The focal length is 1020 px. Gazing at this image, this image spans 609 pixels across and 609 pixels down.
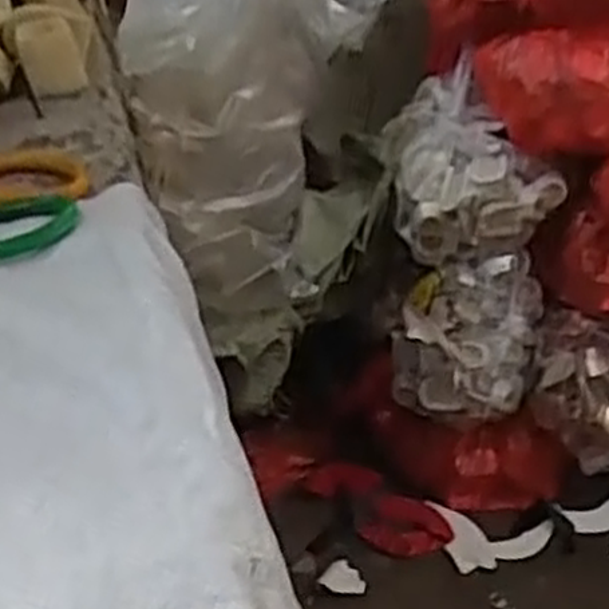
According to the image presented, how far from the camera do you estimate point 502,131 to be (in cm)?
122.8

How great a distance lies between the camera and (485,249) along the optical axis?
4.078 ft

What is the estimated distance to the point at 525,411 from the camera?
1.277m

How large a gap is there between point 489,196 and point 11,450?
2.752 ft

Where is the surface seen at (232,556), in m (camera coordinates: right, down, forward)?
(-0.029, 0.101, 0.401)

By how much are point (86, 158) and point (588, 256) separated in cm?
75.4

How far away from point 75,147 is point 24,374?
0.728 ft

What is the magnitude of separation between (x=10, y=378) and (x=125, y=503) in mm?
102

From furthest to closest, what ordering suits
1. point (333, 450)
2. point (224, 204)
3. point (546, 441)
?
point (333, 450), point (546, 441), point (224, 204)

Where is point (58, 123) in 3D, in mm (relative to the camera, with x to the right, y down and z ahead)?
(-160, -117, 680)

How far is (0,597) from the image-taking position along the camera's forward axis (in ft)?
1.300

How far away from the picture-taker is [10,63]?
699 mm

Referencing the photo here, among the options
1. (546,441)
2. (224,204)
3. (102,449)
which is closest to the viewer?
(102,449)

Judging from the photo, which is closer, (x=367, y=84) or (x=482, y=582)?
(x=482, y=582)

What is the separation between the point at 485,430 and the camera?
1.280m

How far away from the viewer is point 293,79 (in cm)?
120.8

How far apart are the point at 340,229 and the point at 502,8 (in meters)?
0.319

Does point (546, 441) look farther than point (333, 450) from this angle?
No

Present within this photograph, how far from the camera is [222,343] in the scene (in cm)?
115.2

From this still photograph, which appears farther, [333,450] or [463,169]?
[333,450]

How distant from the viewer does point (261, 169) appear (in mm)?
1196

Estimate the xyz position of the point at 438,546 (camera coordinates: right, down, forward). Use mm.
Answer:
(167, 302, 1244)

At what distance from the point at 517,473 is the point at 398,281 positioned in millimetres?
288
